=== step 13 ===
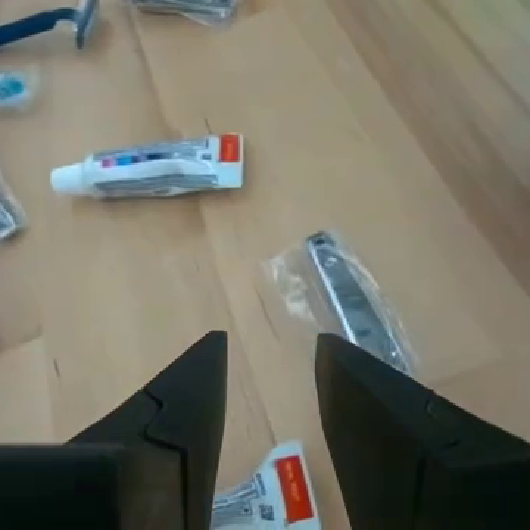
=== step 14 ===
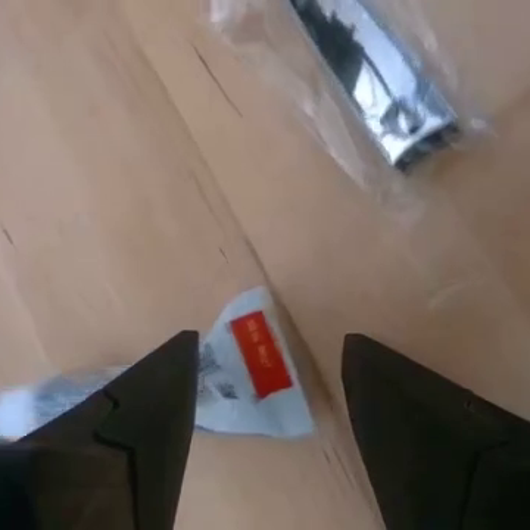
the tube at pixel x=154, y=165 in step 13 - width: 2.5 centimetres
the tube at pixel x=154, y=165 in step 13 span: 10.2 centimetres
